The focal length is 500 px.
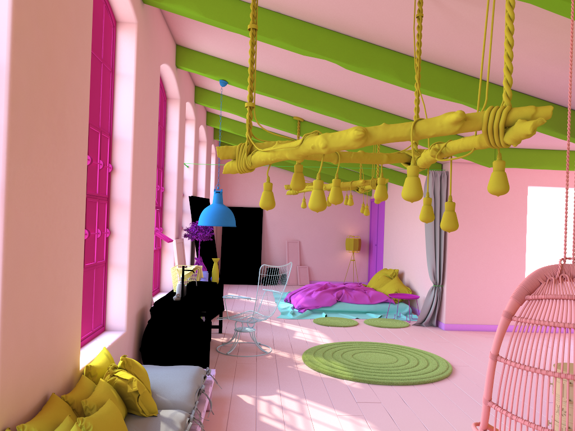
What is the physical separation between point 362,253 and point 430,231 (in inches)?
235

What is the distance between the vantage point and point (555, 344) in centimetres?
783

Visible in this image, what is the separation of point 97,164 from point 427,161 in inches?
110

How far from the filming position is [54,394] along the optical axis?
2.85 metres

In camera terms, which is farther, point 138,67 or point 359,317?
point 359,317

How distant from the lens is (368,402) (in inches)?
196

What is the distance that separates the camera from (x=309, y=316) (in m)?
9.47

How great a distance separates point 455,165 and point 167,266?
515 centimetres

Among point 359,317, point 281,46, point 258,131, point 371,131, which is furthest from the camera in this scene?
point 258,131

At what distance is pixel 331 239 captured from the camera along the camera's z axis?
14.6 meters

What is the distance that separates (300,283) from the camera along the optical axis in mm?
14291

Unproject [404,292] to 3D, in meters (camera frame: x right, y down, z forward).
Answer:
(2.41, 1.46, 10.23)

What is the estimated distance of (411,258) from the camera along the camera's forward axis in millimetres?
10614

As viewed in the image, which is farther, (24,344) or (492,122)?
(24,344)

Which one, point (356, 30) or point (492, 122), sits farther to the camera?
point (356, 30)

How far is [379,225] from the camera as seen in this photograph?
13549 mm

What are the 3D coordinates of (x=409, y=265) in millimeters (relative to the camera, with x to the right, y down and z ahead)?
(2634, 964, 10789)

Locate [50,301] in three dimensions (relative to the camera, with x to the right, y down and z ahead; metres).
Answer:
(-1.37, 0.46, 2.87)

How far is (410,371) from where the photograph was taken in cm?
592

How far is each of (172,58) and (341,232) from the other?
29.7ft

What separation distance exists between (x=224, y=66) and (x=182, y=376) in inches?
171

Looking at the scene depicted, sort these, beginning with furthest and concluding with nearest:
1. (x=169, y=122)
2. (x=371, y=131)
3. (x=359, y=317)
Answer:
(x=359, y=317) → (x=169, y=122) → (x=371, y=131)

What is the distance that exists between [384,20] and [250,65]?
1.69 metres
